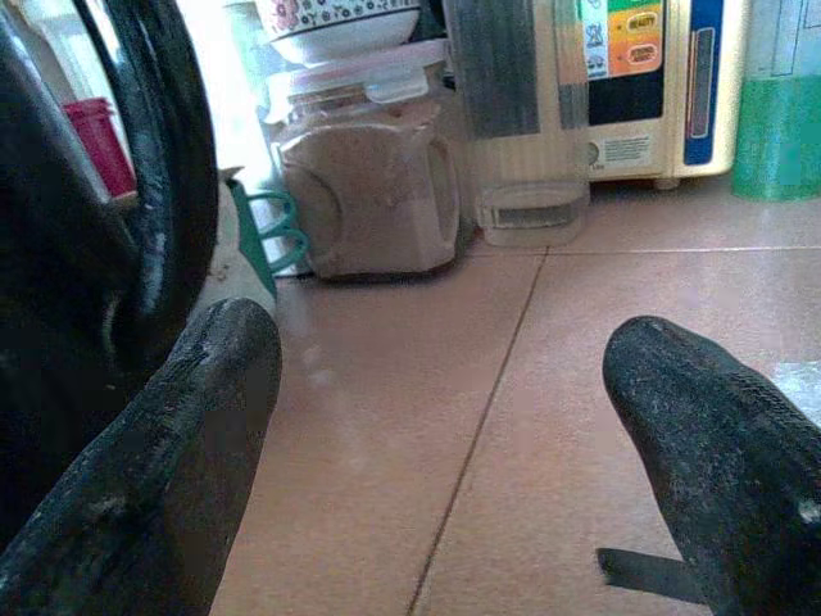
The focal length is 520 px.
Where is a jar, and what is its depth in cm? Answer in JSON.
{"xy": [366, 134], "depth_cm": 30.8}
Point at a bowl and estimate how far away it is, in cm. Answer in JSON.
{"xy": [312, 32], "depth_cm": 29.2}
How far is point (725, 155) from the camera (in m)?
0.366
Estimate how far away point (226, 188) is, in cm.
29.4
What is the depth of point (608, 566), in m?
0.157
